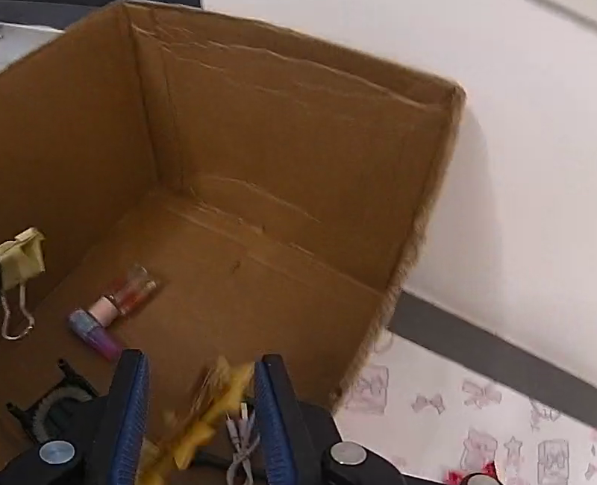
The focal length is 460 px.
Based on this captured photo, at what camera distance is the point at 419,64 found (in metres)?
0.271

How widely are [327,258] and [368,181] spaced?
10.2 cm

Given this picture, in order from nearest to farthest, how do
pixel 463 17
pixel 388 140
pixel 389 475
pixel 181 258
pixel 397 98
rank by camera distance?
pixel 389 475 → pixel 463 17 → pixel 397 98 → pixel 388 140 → pixel 181 258

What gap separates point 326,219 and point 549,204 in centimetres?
18.5

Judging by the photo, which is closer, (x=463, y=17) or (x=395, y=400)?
(x=463, y=17)

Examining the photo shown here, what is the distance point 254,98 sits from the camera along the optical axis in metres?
0.340

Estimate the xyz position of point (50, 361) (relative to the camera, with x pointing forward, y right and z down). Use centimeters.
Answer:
(33.4, -20.3, 10.1)

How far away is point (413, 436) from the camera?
1.119ft

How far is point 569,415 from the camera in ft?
1.168

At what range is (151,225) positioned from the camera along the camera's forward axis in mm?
435

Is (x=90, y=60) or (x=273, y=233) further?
(x=273, y=233)

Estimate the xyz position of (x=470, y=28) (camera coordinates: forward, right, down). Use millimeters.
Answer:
(238, 107, -123)

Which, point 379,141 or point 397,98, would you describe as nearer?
point 397,98

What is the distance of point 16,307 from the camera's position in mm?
341

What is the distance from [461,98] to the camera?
24.1cm

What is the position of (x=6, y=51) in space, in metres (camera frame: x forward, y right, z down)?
(0.548, -0.425, -0.298)

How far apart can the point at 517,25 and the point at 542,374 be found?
1.012ft

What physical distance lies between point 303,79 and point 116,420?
0.271 m

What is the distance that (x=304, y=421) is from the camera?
92mm

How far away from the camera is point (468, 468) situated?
0.326 metres

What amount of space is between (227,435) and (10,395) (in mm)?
184

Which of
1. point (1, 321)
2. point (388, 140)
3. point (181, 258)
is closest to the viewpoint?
point (388, 140)

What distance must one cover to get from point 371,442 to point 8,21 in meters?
0.803
